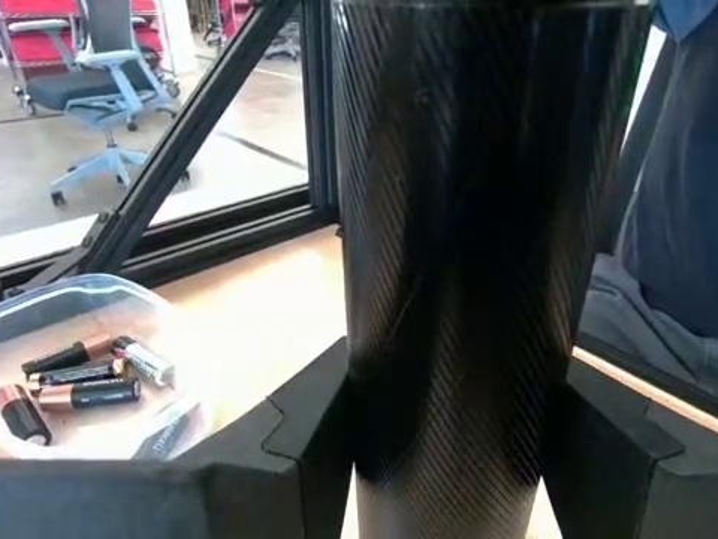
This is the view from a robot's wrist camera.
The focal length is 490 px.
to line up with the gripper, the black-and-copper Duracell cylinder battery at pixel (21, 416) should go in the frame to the right.
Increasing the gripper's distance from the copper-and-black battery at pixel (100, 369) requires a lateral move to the right.
